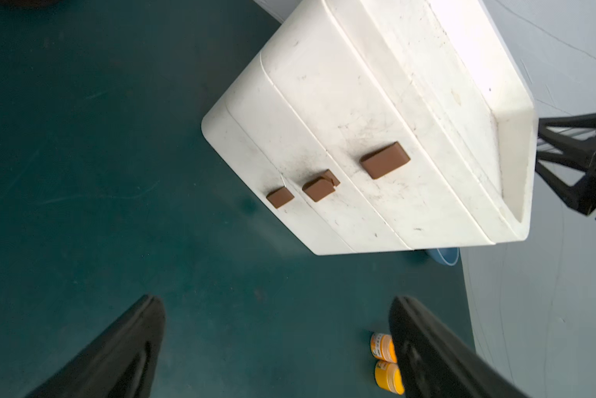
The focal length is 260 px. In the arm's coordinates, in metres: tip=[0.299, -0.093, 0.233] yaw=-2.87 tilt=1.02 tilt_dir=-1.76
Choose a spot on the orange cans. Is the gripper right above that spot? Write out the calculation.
Orange cans: pixel (382, 345)
Spot straight below the gripper: (147, 292)
Offset right in the picture ≈ 0.341 m
Offset up in the picture ≈ -0.075 m
Picture right, in the arm's axes = (cos(yaw), sin(yaw)) = (cos(-2.87), sin(-2.87)) = (-0.963, -0.268)
Picture up, in the arm's axes = (-sin(yaw), cos(yaw)) = (0.268, -0.963)
Move = offset right × picture right + offset up × picture up = 0.341 × (-0.963, -0.268) + (-0.075) × (0.268, -0.963) = (-0.348, -0.019) m
Goal = tip + move = (0.299, -0.093) + (-0.348, -0.019) = (-0.049, -0.112) m
Length of the move = √((-0.348)² + (-0.019)²) = 0.349 m
Lined up (within 0.02 m)? 0.349 ≥ 0.02, so no
